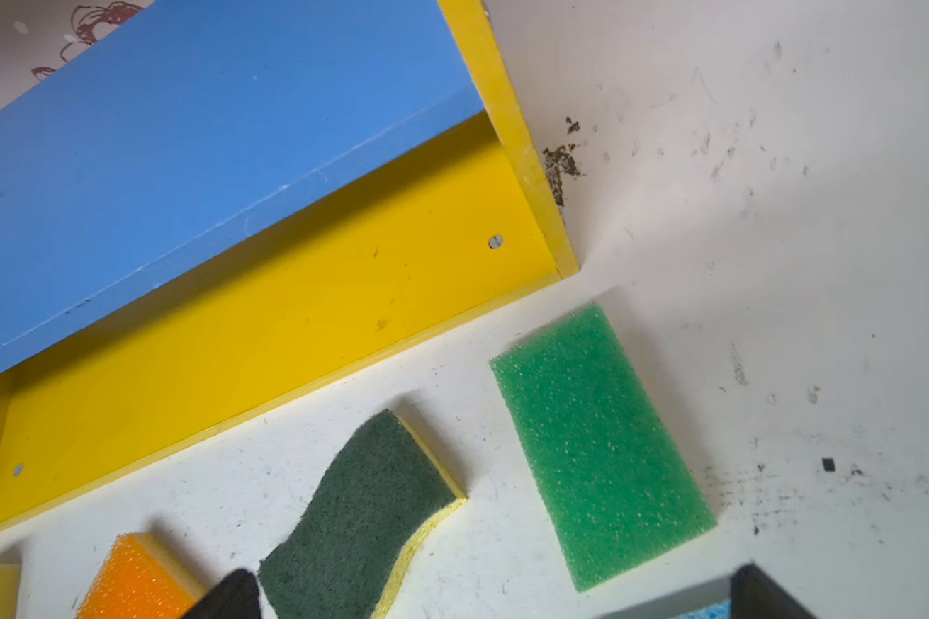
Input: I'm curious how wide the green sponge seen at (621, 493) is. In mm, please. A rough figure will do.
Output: 66 mm
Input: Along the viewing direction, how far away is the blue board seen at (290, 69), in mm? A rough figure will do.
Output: 210 mm
